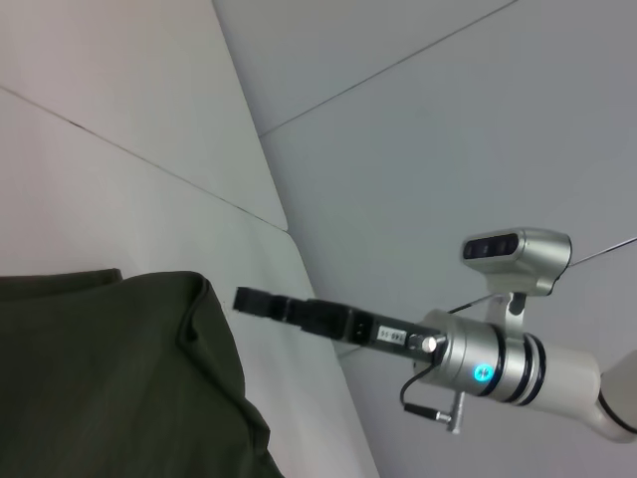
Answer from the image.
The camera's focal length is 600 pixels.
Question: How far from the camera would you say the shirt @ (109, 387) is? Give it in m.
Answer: Approx. 0.325m

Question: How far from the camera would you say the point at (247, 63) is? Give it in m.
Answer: Approx. 1.034m

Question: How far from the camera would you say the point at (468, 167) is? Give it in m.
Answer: Approx. 0.874m

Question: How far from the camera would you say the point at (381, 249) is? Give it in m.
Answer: Approx. 0.904m

